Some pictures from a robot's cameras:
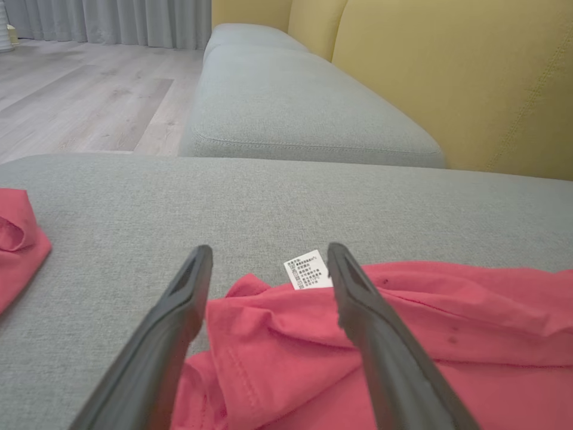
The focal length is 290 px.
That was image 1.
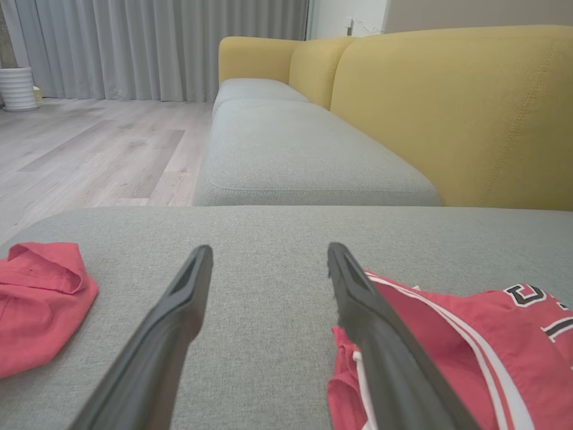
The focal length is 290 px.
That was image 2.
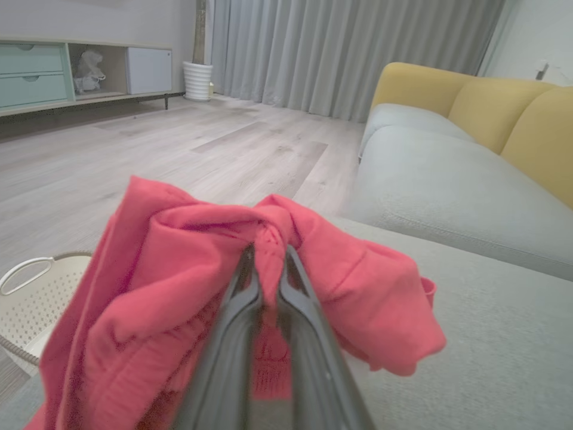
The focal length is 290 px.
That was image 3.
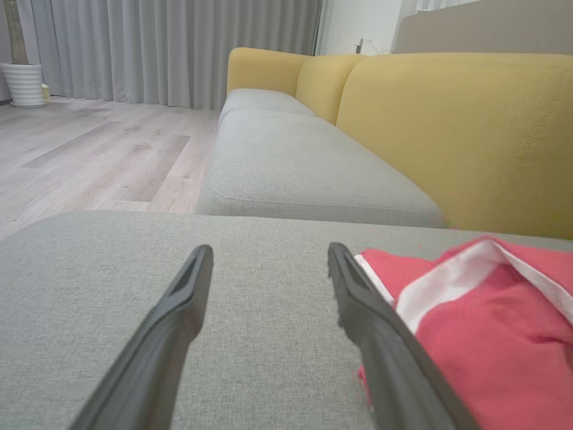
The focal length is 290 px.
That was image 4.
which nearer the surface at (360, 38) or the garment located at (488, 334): The garment located at (488, 334)
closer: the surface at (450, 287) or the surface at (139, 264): The surface at (450, 287)
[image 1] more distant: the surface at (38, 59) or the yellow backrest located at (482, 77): The surface at (38, 59)
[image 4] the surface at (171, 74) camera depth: 131.8 inches
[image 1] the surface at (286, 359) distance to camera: 6.1 inches
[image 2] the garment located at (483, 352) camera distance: 7.4 inches
